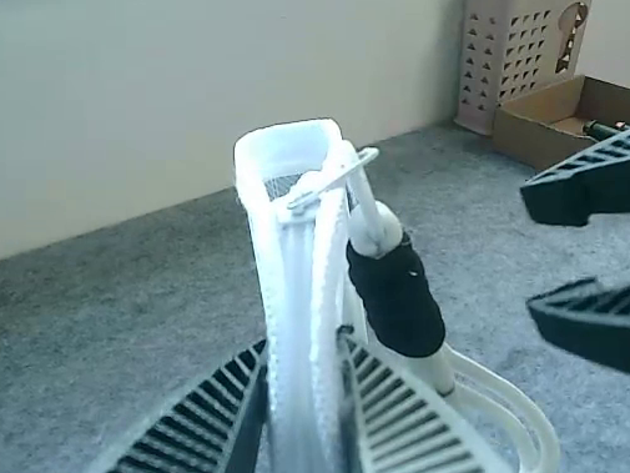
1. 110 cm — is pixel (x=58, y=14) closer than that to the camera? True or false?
True.
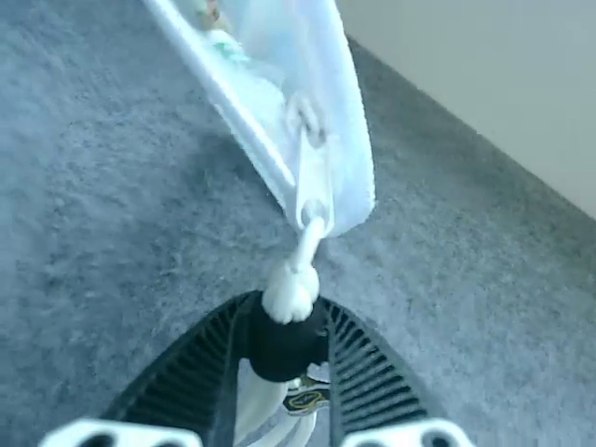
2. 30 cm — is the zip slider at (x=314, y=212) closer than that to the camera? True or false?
True.
